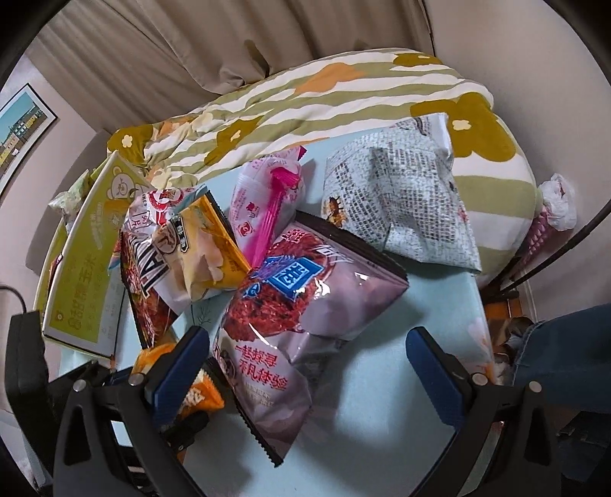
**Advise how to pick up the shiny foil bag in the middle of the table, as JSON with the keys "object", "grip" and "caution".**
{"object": "shiny foil bag", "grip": "close the jaws gently around the bag or pinch a sealed edge", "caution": "avoid squeezing hard, which could burst the bag or crush what is inside"}

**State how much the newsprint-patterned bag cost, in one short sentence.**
The photo doesn't show what the newsprint-patterned bag cost, so I can't tell.

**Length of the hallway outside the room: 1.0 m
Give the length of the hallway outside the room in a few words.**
1.0 m

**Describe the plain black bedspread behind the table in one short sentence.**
The bedspread isn't plain black; it is cream with green stripes and large yellow and orange flowers.

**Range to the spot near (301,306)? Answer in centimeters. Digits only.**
10.4

